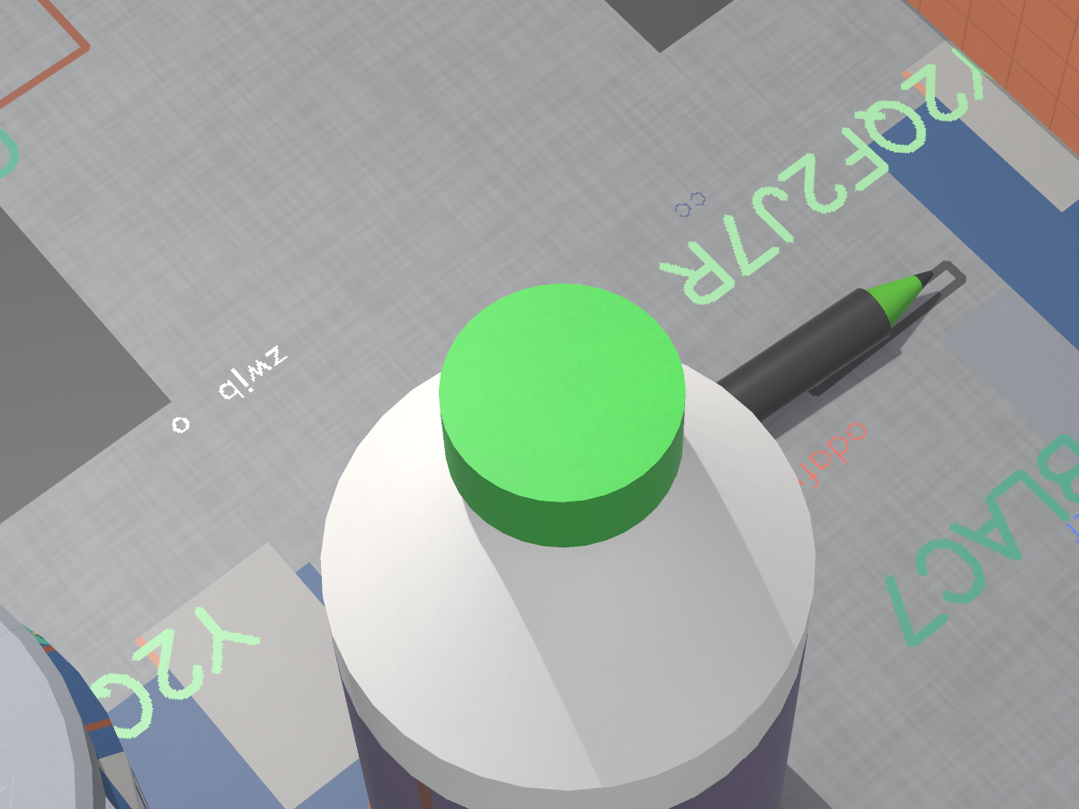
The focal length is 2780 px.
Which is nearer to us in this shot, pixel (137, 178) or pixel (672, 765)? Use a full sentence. Looking at pixel (137, 178) and pixel (672, 765), what sits nearer the lens is pixel (672, 765).
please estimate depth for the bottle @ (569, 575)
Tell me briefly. The depth of the bottle @ (569, 575) is 34.8 centimeters.
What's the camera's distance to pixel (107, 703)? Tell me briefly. Looking through the camera, pixel (107, 703) is about 48.9 centimeters away.
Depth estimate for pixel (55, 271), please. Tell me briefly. Pixel (55, 271) lies at roughly 53.1 centimeters from the camera.
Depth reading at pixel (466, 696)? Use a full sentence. As far as I can tell, pixel (466, 696) is 36.0 centimeters from the camera.
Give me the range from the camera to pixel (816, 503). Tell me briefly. The z-distance from the camera to pixel (816, 503) is 50.4 centimeters.
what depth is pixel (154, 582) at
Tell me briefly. The camera is separated from pixel (154, 582) by 50.0 centimeters.
